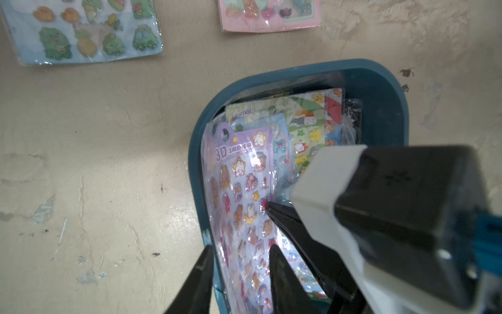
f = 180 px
Distance between end-effector fingertips and the lilac sheet near (244,190)? Tell me briefly. -> It's 0.063m.
